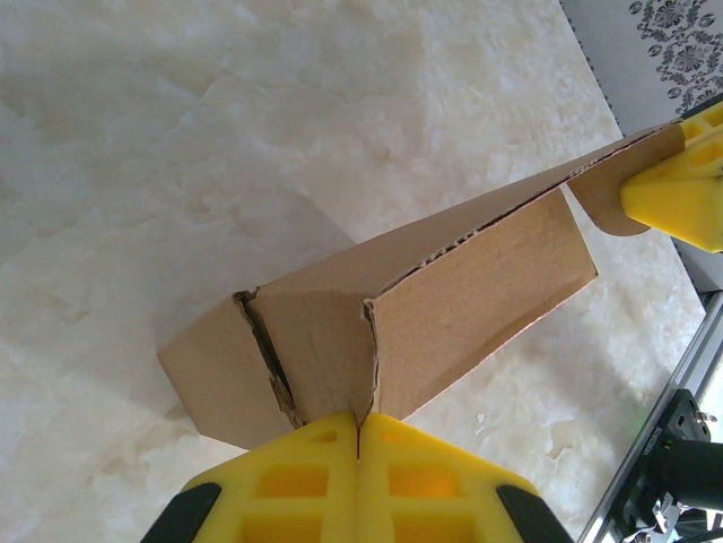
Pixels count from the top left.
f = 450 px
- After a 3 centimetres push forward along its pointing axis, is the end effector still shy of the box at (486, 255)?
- yes
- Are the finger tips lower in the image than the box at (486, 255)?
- yes
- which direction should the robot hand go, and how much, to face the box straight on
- right 4.2 centimetres, up 1.3 centimetres
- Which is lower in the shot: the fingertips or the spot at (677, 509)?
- the spot at (677, 509)
